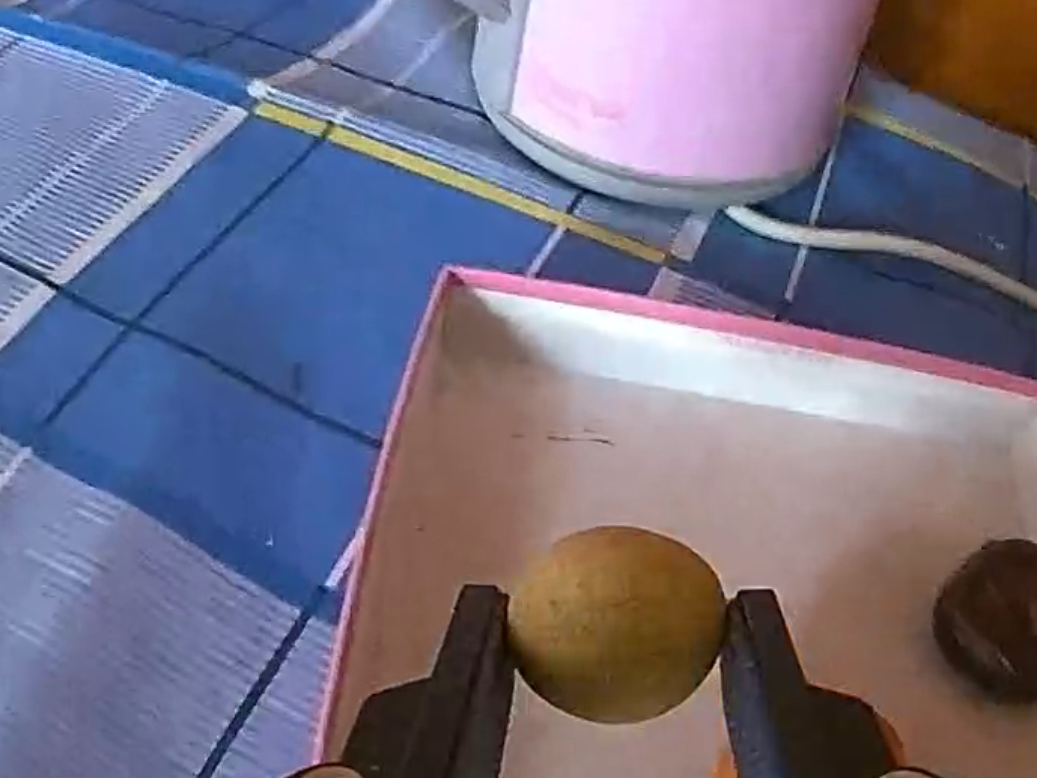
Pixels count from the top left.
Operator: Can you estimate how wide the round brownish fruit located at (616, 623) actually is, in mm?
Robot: I'd say 26 mm.
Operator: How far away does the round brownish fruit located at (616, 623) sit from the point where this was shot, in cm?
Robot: 10 cm from the camera.
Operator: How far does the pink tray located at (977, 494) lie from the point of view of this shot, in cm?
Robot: 26 cm or so.
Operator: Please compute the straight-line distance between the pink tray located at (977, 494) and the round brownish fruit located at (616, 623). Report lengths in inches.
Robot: My estimate is 8 in.
